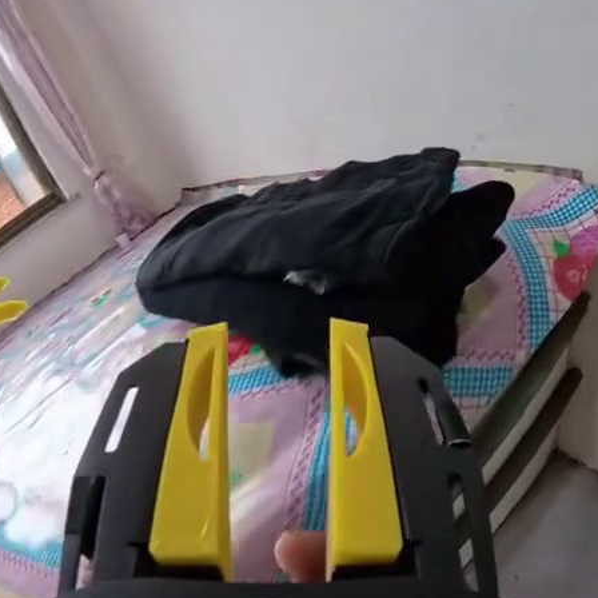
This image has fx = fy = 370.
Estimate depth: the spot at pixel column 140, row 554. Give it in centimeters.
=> ~5 centimeters
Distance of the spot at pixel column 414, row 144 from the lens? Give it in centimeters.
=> ~86 centimeters
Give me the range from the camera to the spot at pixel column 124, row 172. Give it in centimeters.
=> ~184 centimeters
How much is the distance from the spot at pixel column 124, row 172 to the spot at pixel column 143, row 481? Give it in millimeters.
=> ~2115 millimeters
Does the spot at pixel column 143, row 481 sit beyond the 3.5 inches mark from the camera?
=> no
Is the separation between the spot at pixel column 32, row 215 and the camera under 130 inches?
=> yes
